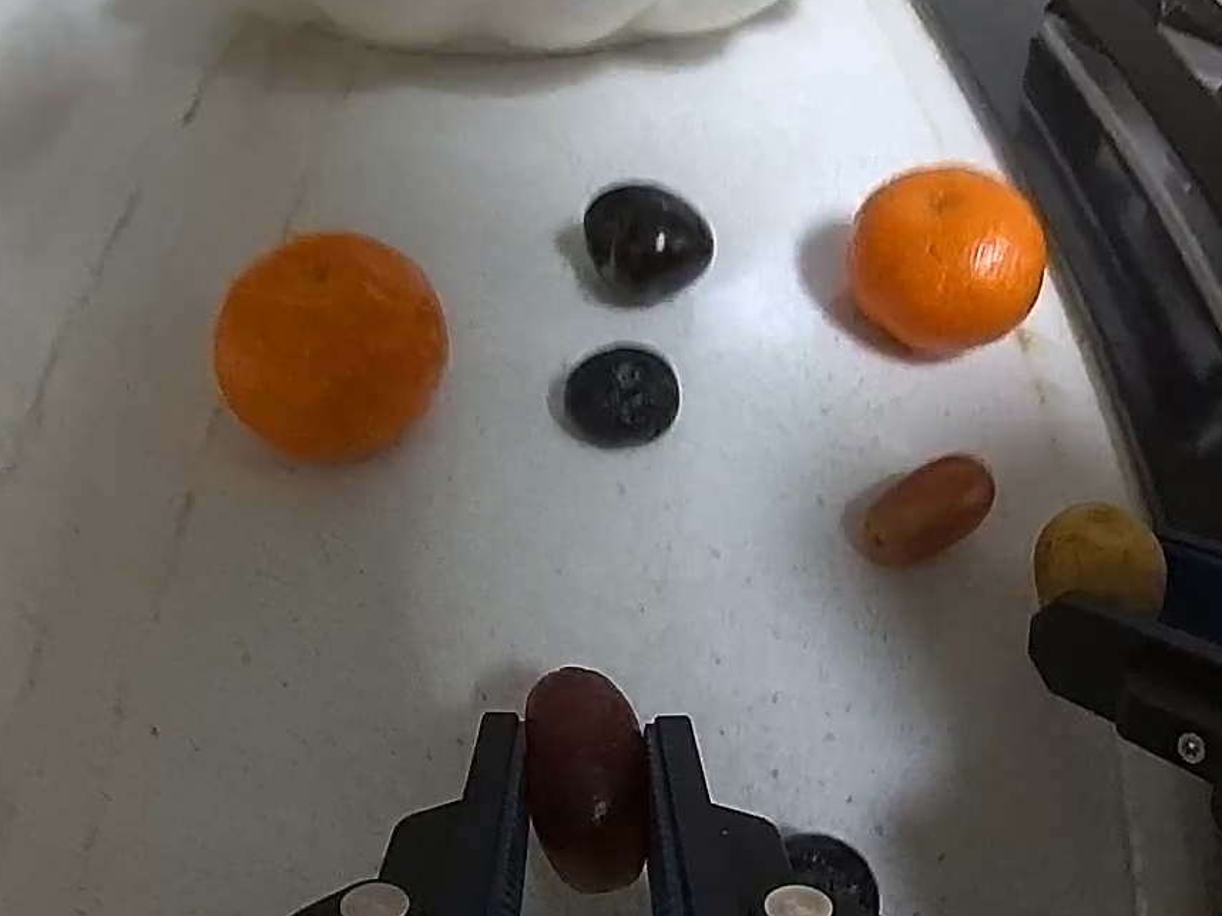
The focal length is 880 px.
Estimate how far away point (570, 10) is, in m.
0.206
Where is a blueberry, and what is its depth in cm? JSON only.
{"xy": [624, 395], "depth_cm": 16.7}
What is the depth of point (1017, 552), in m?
0.169
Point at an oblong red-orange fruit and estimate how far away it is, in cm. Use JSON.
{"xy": [923, 509], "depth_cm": 15.8}
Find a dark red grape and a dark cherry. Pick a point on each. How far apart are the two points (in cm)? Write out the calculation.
Dark red grape: at (588, 784), depth ~ 11.0 cm
Dark cherry: at (648, 238), depth ~ 18.0 cm
Gap across the image ~ 9.5 cm
Depth gap = 18.0 - 11.0 = 7.0 cm
Distance = sqrt(gap across the image**2 + depth gap**2) = sqrt(9.5**2 + 7.0**2) = 11.8 cm
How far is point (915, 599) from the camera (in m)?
0.162
